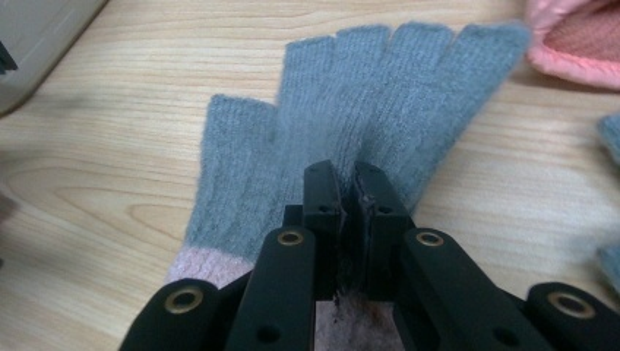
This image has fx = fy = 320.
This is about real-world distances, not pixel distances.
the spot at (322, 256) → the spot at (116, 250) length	105 millimeters
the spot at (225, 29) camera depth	189 millimeters
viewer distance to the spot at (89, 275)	131 millimeters
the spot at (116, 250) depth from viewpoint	134 millimeters
